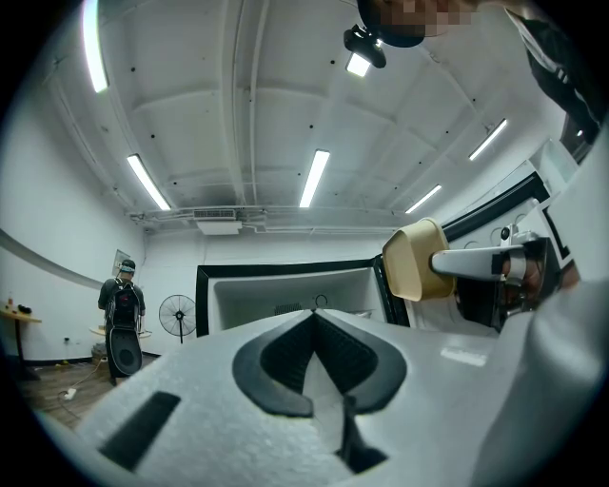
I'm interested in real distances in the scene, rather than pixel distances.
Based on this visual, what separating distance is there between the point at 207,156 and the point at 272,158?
116.1 cm

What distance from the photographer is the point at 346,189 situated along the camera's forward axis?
145.05 inches

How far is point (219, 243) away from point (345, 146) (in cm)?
350.1

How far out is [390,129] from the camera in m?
2.162

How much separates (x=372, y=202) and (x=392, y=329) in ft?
16.365

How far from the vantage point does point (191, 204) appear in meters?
2.797

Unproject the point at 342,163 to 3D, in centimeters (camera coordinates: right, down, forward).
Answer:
(73.7, -171.8, 285.8)

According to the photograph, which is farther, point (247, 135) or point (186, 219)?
point (186, 219)

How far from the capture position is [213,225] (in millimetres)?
2749

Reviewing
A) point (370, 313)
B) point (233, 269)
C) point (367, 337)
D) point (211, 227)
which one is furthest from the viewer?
point (211, 227)

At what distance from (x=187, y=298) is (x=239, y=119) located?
11.051ft

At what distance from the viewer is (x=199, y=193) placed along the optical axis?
260.8cm

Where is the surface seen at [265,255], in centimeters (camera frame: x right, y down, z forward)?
(-99.1, 31.5, 330.1)

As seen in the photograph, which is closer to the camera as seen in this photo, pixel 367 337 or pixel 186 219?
pixel 367 337

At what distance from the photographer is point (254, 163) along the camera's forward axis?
2425mm

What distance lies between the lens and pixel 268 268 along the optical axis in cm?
26.7

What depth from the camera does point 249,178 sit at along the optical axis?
2668mm
